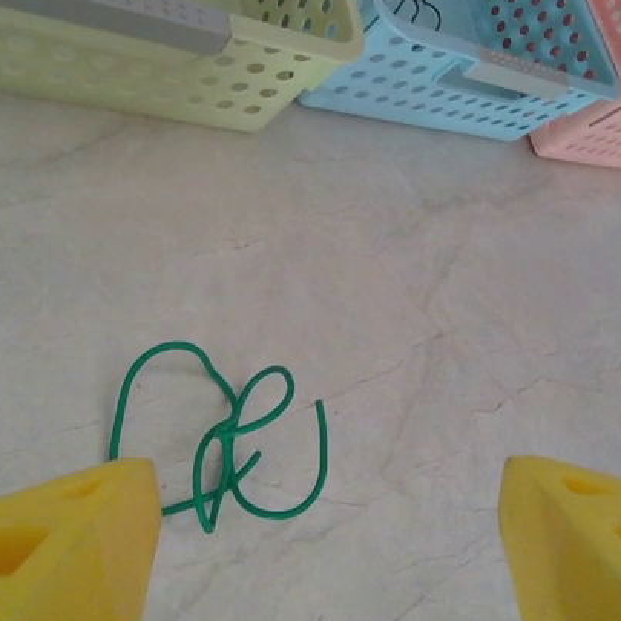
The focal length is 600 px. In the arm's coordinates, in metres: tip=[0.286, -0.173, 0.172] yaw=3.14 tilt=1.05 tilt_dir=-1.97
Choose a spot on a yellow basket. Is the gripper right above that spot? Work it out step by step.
Yellow basket: at (207, 20)
Spot straight below the gripper: (77, 534)
Gap right in the image: about -0.005 m (measured in the arm's xy plane; from this camera angle, the point appears right of the landing spot)
Gap up in the image: about 0.160 m
Image right, in the arm's axes = (cos(yaw), sin(yaw)) = (cos(3.14), sin(3.14)) = (-1.000, 0.002)
Image up, in the arm's axes = (-sin(yaw), cos(yaw)) = (-0.002, -1.000)
Move = gap right * image right + gap up * image up = -0.005 * (-1.000, 0.002) + 0.160 * (-0.002, -1.000) = (0.005, -0.160) m
Goal = tip + move = (0.286, -0.173) + (0.005, -0.160) = (0.291, -0.333) m
Distance to move = sqrt(0.005^2 + (-0.160)^2) = 0.160 m
Lined up (within 0.02 m)? 0.160 >= 0.02, so no
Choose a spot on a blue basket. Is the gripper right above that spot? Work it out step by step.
Blue basket: at (514, 59)
Spot straight below the gripper: (77, 534)
Gap right in the image: about 0.159 m
Gap up in the image: about 0.227 m
Image right, in the arm's axes = (cos(yaw), sin(yaw)) = (cos(3.14), sin(3.14)) = (-1.000, 0.002)
Image up, in the arm's axes = (-sin(yaw), cos(yaw)) = (-0.002, -1.000)
Move = gap right * image right + gap up * image up = 0.159 * (-1.000, 0.002) + 0.227 * (-0.002, -1.000) = (-0.159, -0.227) m
Goal = tip + move = (0.286, -0.173) + (-0.159, -0.227) = (0.127, -0.400) m
Distance to move = sqrt((-0.159)^2 + (-0.227)^2) = 0.277 m
Lined up (within 0.02 m)? 0.277 >= 0.02, so no
